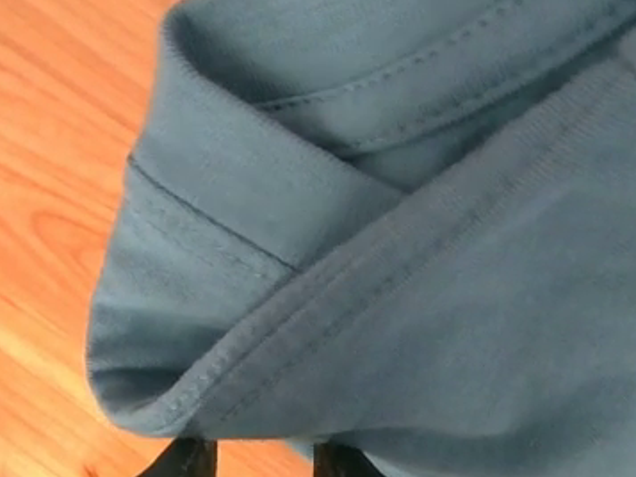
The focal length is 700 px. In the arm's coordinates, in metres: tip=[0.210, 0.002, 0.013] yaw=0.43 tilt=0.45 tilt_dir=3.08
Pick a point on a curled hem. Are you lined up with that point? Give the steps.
Curled hem: at (223, 365)
Going straight down, the gripper lands at: (277, 415)
Gap right in the image ≈ -0.005 m
Gap up in the image ≈ 0.023 m
Image right, in the arm's axes = (cos(yaw), sin(yaw)) = (cos(0.43), sin(0.43)) = (0.909, 0.417)
Image up, in the arm's axes = (-sin(yaw), cos(yaw)) = (-0.417, 0.909)
Move = gap right * image right + gap up * image up = -0.005 * (0.909, 0.417) + 0.023 * (-0.417, 0.909) = (-0.014, 0.019) m
Goal = tip + move = (0.210, 0.002) + (-0.014, 0.019) = (0.196, 0.021) m
Distance to move = sqrt((-0.014)^2 + 0.019^2) = 0.024 m
Lined up (within 0.02 m)? 0.024 >= 0.02, so no
